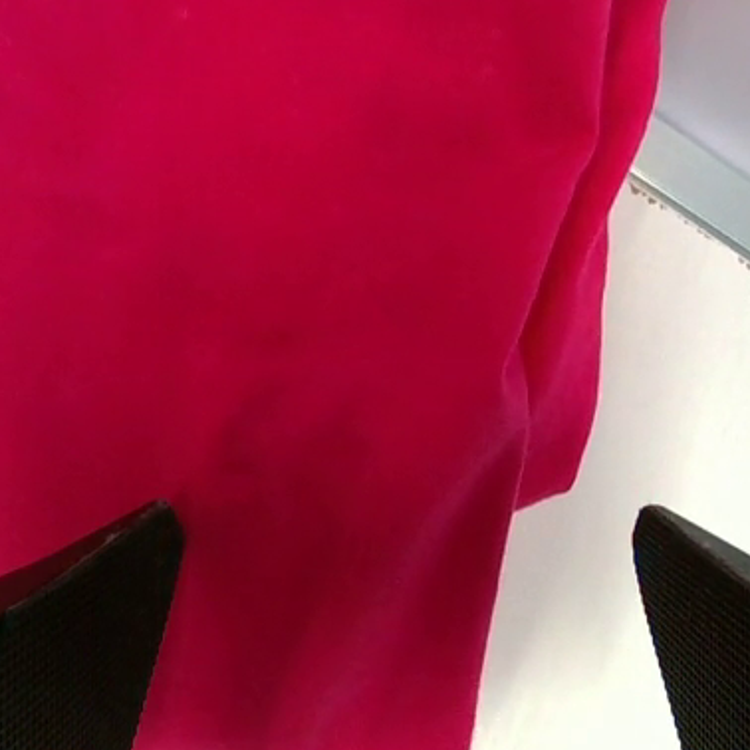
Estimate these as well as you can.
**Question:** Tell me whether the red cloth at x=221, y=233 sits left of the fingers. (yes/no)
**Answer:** Yes.

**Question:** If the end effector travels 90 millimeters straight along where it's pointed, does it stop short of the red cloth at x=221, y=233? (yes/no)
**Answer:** No.

